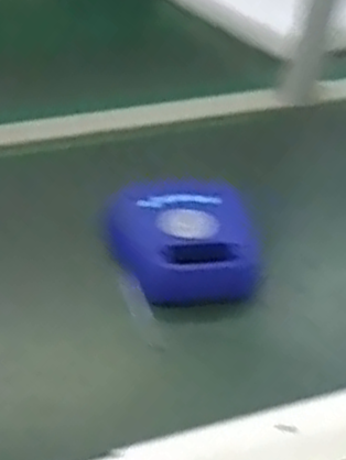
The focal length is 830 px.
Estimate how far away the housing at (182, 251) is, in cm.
94.0
